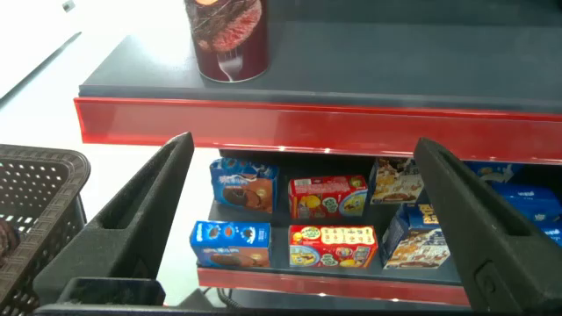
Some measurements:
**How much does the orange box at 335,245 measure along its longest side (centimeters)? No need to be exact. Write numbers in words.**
Fourteen centimetres.

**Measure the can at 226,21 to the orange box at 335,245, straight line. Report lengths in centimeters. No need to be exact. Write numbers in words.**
Thirty-six centimetres.

